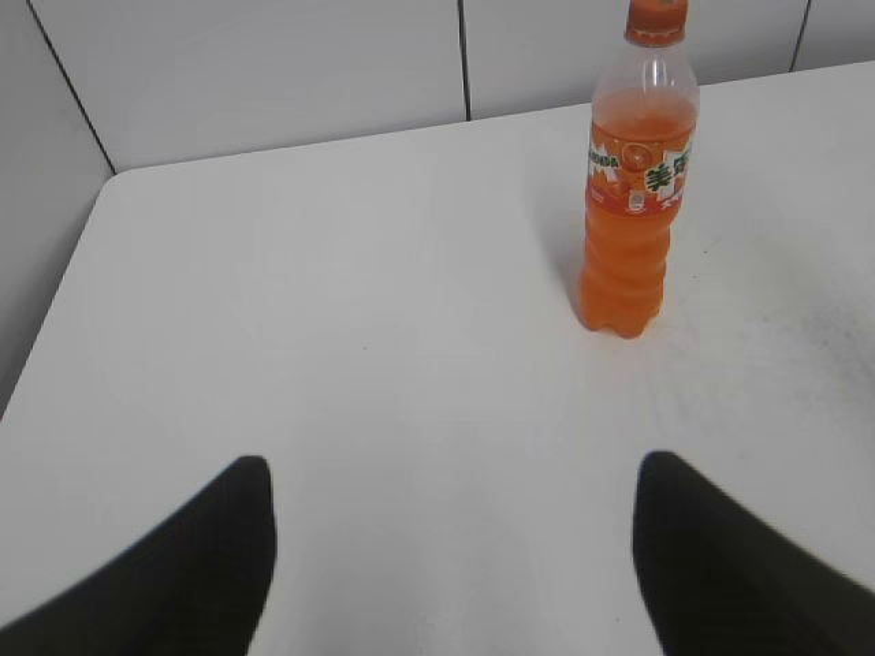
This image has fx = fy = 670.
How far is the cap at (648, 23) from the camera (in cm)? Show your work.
Actual size ≈ 3.0 cm
Edge pixels: (626, 23), (685, 23)
Size in pixels = 685 - 626 = 59 px
Distance = focal length · actual size / size in pixels = 670 · 3.0 / 59 = 34.1 cm
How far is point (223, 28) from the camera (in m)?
0.667
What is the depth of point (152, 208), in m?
0.692
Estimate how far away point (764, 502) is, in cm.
40.7
